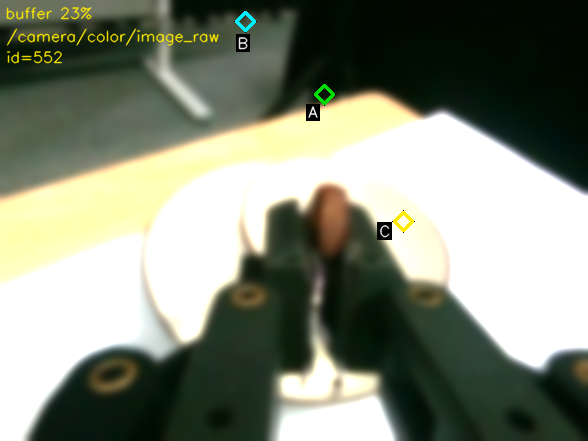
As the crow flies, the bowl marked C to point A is 1.350 meters.
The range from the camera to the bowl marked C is 0.238 meters.
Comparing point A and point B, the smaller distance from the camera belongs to point A.
